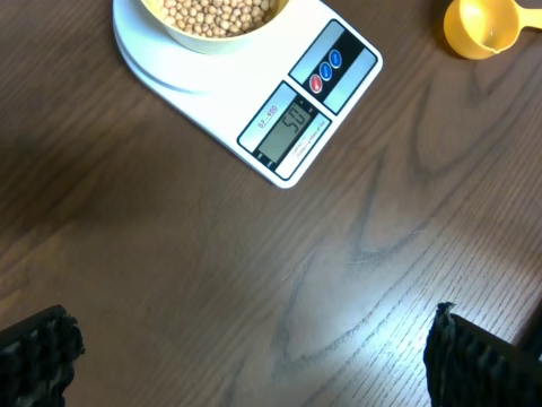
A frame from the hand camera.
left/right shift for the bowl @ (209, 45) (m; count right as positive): -0.033
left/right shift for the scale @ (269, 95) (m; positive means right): 0.011
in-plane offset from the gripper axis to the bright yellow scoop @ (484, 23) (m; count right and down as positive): [0.212, -0.074]
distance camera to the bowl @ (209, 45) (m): 0.261
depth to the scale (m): 0.307
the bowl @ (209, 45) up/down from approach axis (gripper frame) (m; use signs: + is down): -0.058
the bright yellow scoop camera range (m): 0.337
